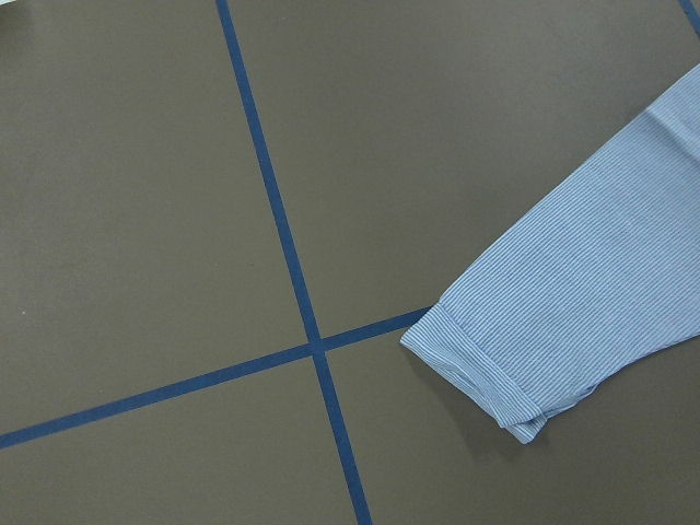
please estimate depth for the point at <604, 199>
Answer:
406 mm
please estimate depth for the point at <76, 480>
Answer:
371 mm
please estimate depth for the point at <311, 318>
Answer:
395 mm
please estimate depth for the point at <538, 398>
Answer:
364 mm
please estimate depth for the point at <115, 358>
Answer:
392 mm
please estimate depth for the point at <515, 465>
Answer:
364 mm
